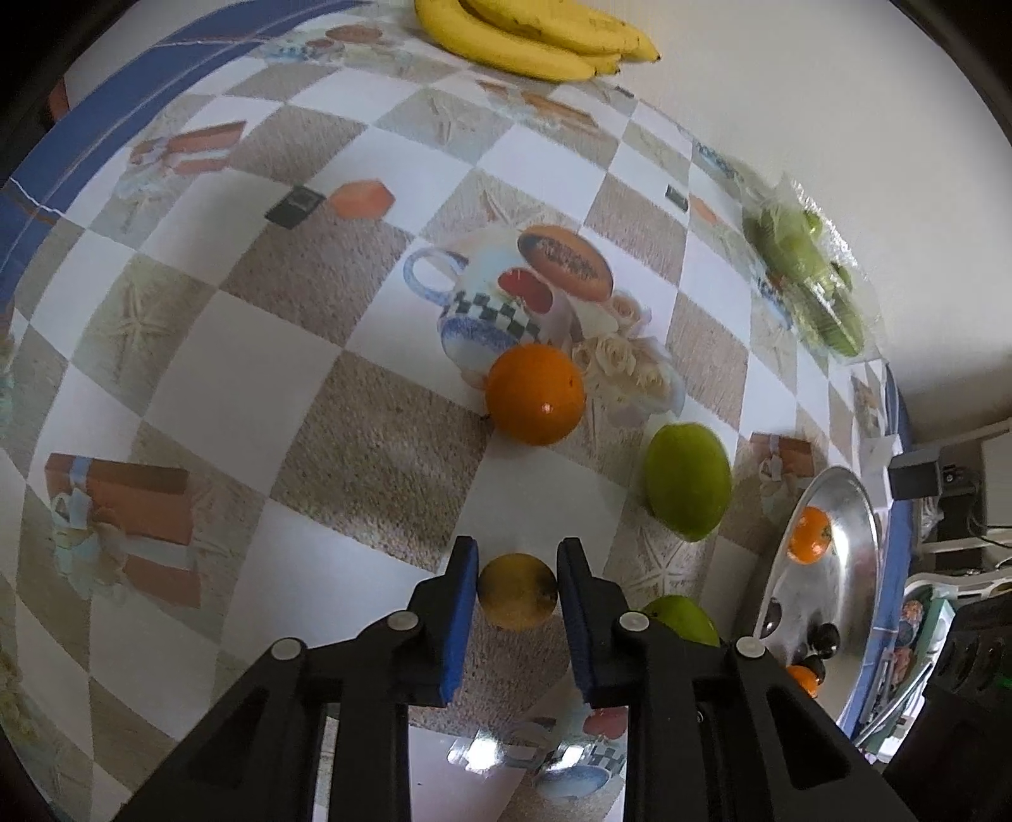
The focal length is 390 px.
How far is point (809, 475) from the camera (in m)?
0.230
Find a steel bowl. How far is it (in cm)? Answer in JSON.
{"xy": [827, 580], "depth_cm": 22.8}
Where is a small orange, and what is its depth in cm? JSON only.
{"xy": [536, 398], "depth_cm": 12.7}
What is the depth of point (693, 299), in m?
0.205
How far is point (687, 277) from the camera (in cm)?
20.7
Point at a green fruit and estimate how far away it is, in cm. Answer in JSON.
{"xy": [687, 469], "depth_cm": 14.3}
